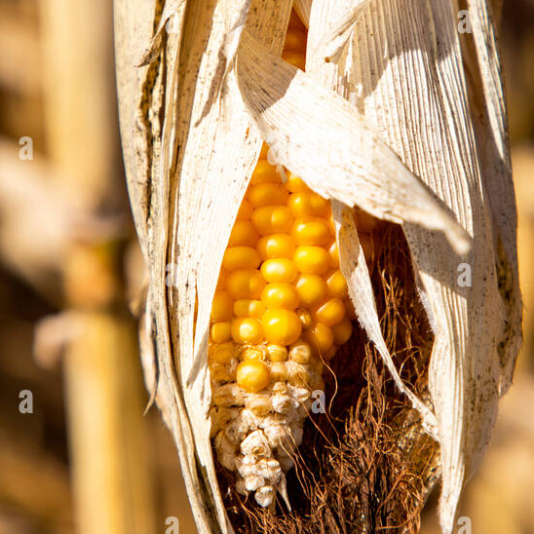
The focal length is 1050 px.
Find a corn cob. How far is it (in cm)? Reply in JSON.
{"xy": [273, 317], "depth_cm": 19.5}
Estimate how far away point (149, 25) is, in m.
0.198
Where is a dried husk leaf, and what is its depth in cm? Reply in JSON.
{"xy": [412, 52], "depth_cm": 20.0}
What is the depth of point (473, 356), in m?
0.202
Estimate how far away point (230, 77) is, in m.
0.196
